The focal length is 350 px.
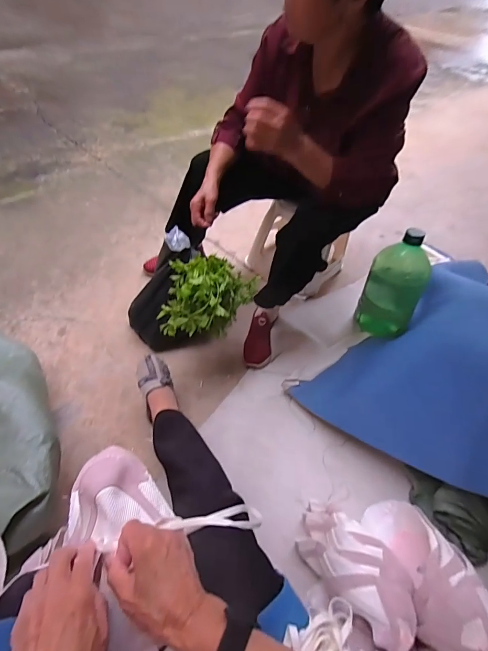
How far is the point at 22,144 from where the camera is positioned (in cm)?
168.6

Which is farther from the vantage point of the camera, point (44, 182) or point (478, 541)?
point (44, 182)

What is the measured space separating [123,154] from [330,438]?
1854mm

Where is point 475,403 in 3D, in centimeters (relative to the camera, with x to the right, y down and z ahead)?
(50.2, 16.3, 86.8)

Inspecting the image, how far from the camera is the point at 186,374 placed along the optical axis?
1.01 m

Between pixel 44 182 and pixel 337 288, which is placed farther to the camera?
pixel 44 182

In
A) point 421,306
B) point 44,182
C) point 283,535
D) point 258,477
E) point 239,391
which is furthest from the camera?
point 44,182

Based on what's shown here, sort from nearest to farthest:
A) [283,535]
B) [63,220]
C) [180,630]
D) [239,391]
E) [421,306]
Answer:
[180,630] < [283,535] < [239,391] < [421,306] < [63,220]

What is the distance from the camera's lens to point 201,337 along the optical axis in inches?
42.81

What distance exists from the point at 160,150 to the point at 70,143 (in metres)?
0.57

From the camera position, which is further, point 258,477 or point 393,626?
point 258,477

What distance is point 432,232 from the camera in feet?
5.77

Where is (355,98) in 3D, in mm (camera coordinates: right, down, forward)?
(235, -489, 753)

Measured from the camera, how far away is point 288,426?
98.2cm

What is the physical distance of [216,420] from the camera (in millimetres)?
953

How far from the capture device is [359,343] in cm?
113.7

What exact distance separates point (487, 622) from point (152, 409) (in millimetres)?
667

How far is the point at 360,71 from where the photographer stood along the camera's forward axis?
0.72 m

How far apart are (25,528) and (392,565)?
2.070ft

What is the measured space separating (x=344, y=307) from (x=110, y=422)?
0.86 meters

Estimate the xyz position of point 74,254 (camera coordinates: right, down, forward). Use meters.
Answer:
(-0.649, -0.276, 1.267)

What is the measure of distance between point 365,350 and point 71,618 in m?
0.93

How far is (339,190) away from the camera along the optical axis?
32.04 inches
